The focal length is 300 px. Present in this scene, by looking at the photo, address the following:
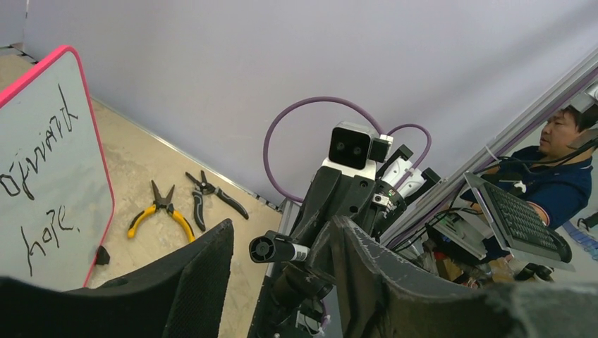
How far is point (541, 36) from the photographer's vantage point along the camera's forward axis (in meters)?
0.565

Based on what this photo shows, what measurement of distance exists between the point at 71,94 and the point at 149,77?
1.368ft

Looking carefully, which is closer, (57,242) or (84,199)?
(57,242)

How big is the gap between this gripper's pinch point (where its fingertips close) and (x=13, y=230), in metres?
0.265

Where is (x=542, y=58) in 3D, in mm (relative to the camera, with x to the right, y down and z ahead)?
(464, -221, 581)

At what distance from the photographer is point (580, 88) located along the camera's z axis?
1.871 feet

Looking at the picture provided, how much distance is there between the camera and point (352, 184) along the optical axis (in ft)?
0.919

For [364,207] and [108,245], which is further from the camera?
[108,245]

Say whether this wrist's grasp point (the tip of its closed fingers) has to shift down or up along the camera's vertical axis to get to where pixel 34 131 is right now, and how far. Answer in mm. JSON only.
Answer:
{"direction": "up", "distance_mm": 61}

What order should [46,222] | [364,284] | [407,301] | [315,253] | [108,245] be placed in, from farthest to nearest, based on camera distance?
[108,245], [46,222], [315,253], [364,284], [407,301]

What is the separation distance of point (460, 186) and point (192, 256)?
2.413ft

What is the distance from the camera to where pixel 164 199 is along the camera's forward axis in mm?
598

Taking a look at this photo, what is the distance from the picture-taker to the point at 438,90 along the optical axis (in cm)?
64.0

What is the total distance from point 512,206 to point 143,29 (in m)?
0.924

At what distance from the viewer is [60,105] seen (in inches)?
12.42

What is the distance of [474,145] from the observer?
27.05 inches

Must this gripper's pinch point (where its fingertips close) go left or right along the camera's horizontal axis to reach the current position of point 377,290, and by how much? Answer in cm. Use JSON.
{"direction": "right", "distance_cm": 2.6}

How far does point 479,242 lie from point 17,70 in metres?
1.665

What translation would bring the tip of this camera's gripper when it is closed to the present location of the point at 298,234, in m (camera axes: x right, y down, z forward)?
(0.004, 0.023, 0.077)

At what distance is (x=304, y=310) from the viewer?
59.0 cm

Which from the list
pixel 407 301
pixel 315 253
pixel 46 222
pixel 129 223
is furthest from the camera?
pixel 129 223

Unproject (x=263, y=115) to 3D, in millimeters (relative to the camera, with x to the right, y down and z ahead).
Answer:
(-97, -134, 725)

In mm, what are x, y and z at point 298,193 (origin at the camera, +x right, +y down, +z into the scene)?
(-14, 58, 822)

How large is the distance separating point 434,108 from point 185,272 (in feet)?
2.233

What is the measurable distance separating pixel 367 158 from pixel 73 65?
34.6 cm

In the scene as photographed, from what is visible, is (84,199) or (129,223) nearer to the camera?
(84,199)

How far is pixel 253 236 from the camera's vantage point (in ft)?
2.234
